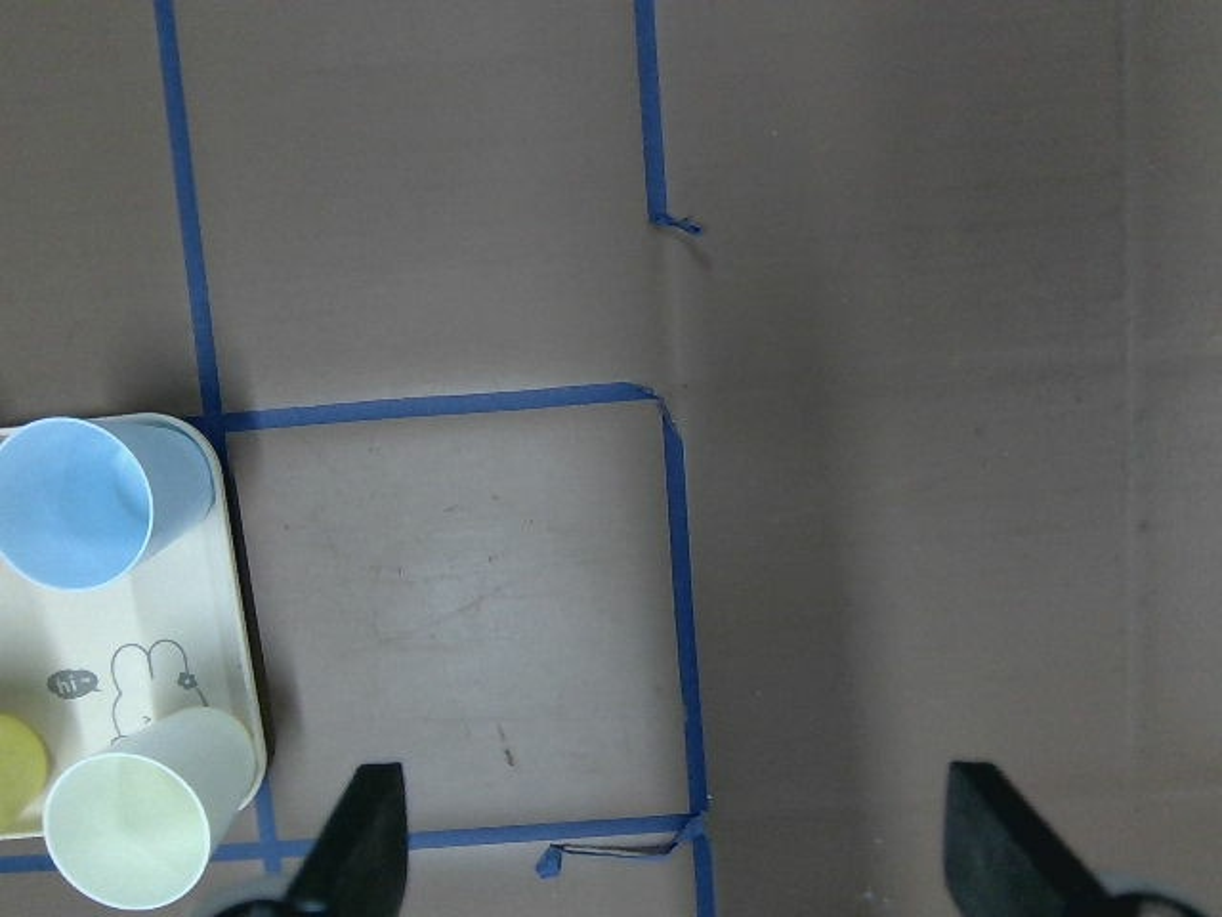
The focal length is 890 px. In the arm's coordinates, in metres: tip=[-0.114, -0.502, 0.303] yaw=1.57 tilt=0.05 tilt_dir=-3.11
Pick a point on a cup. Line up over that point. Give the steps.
Cup: at (138, 816)
Going straight down, the gripper lands at: (645, 531)
Gap right in the image ≈ -0.266 m
Gap up in the image ≈ -0.140 m
Image right, in the arm's axes = (cos(yaw), sin(yaw)) = (cos(1.57), sin(1.57)) = (0.001, 1.000)
Image up, in the arm's axes = (-sin(yaw), cos(yaw)) = (-1.000, 0.001)
Move = gap right × image right + gap up × image up = -0.266 × (0.001, 1.000) + (-0.140) × (-1.000, 0.001) = (0.140, -0.266) m
Goal = tip + move = (-0.114, -0.502) + (0.140, -0.266) = (0.026, -0.768) m
Distance to move = √(0.140² + (-0.266)²) = 0.301 m
Already lined up (within 0.02 m)? 0.301 ≥ 0.02, so no
